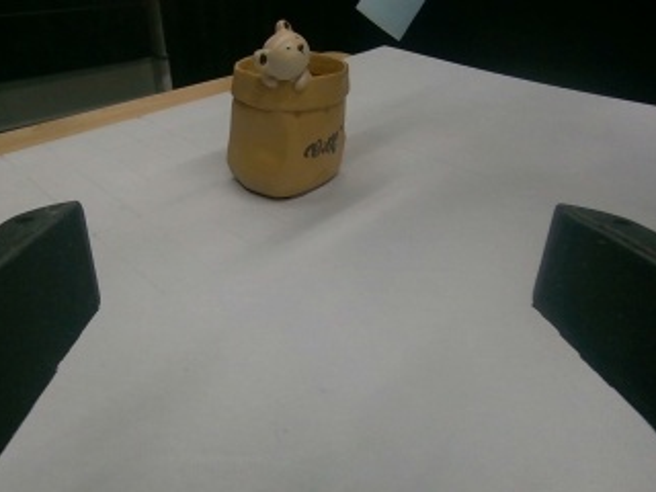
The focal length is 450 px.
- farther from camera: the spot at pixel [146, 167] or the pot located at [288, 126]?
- the spot at pixel [146, 167]
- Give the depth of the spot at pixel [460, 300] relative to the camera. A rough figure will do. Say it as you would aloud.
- twenty-three centimetres
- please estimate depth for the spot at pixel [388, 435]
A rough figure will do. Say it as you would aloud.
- seventeen centimetres
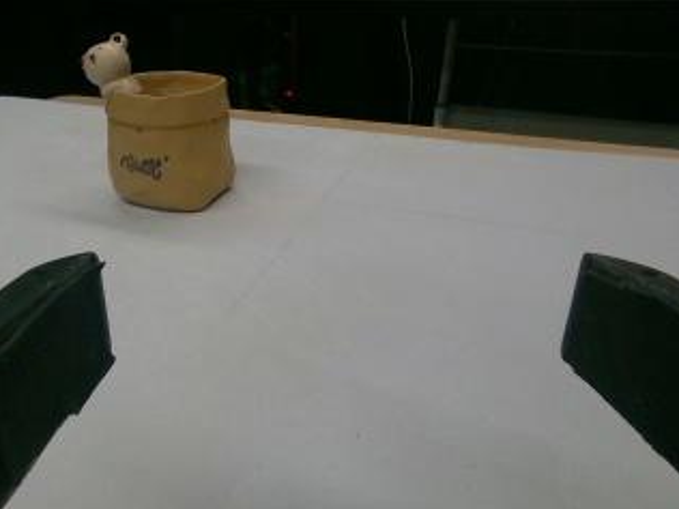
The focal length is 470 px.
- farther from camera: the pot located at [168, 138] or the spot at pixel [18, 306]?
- the pot located at [168, 138]
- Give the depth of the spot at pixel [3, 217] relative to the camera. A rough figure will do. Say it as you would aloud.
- twenty-nine centimetres
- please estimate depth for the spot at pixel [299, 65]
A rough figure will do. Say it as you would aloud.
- one hundred ninety-seven centimetres
